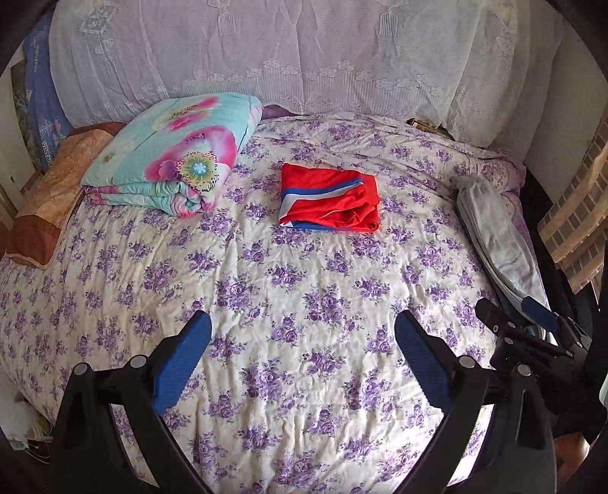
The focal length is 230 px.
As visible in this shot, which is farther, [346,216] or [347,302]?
[346,216]

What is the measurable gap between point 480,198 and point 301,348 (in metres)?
0.586

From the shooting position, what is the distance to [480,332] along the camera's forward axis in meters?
0.368

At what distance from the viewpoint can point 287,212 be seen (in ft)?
1.491

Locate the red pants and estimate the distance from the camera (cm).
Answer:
[330, 200], 47.2 cm

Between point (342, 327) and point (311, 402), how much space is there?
135mm

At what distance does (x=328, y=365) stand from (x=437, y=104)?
2.399ft

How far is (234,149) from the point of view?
1.662ft

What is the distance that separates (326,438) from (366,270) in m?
0.308

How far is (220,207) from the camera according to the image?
477 millimetres

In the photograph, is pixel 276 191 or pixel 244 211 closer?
pixel 244 211

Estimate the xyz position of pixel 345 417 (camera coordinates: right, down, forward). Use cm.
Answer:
(6.6, 25.3, 28.1)

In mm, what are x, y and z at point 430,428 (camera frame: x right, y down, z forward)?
(218, 305, 264)

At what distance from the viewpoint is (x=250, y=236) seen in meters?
0.459

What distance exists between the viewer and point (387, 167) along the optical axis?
610 millimetres

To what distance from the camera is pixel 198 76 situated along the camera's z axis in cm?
53.3

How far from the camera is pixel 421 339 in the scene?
8.8cm

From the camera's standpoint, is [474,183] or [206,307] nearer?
[206,307]
